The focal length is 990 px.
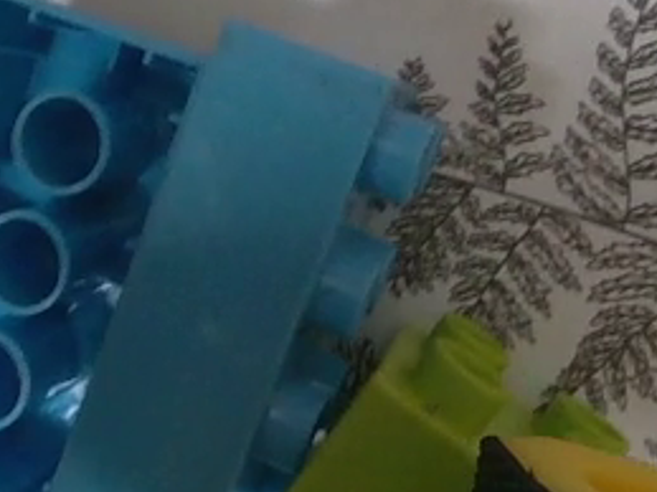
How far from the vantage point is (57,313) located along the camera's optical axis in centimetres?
12.9

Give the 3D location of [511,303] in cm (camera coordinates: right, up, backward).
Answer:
(2.3, -0.7, -13.3)

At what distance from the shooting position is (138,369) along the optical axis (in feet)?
0.383

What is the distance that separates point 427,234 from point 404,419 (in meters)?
0.029

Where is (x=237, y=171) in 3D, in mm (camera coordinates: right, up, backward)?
(-10, 8, -111)

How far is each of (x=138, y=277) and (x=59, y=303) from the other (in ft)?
0.052

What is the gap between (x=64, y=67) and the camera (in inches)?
4.81

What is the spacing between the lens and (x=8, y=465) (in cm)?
13.5

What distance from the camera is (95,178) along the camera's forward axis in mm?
117

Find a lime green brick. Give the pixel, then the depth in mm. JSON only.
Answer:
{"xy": [417, 478], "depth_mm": 114}

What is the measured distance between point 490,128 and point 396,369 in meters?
0.034

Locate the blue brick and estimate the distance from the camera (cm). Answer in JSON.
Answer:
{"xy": [115, 343], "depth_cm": 11.7}

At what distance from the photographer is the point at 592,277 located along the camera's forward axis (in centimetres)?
13.1

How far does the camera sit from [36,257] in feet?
0.409

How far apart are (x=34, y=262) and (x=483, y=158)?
0.059 m

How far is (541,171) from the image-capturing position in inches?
5.12
